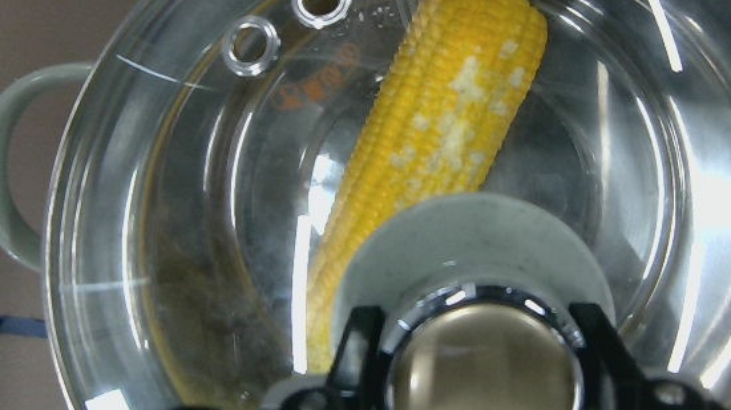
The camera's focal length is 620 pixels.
Seen from the wrist camera, the corn sits off the gripper axis vertically, at 6 centimeters up.
Along the tool axis, the corn sits beyond the tool tip by 6 centimeters.
